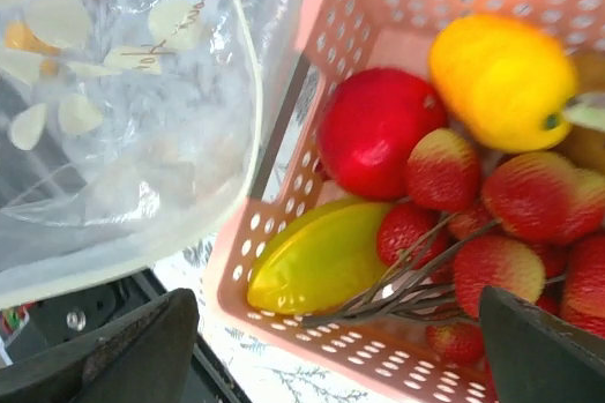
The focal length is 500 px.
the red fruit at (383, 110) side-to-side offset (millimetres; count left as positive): -23
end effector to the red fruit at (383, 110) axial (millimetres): 129
